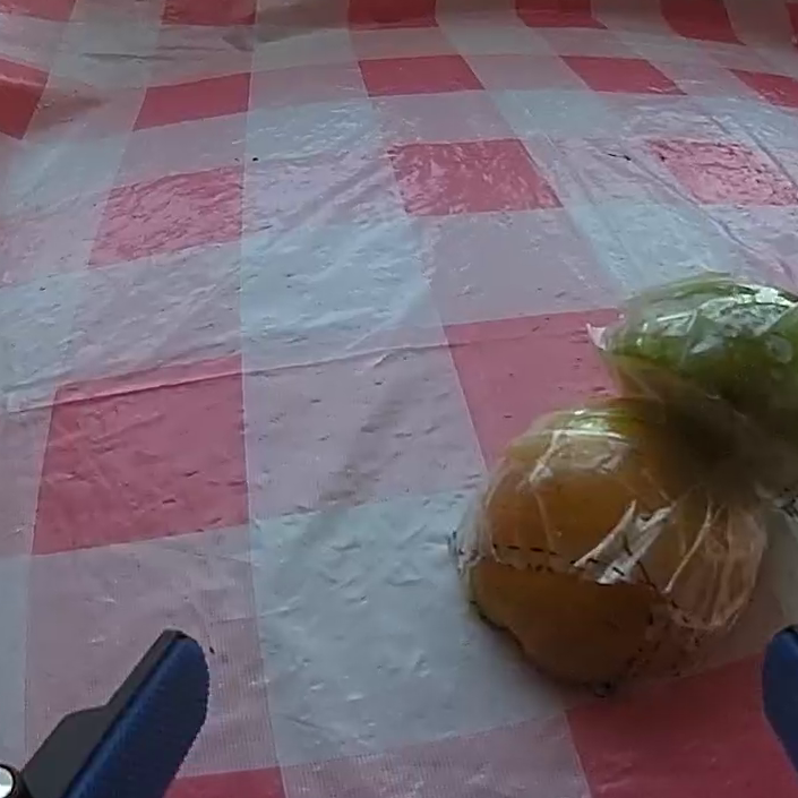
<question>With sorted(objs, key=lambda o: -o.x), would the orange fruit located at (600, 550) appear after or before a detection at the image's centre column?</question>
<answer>Before</answer>
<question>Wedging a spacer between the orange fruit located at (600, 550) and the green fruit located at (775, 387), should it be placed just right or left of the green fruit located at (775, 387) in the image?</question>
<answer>Left</answer>
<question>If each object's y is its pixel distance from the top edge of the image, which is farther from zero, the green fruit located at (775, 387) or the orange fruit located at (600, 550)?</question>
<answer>The orange fruit</answer>
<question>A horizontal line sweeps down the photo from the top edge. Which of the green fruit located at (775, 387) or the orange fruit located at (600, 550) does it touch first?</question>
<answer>The green fruit</answer>
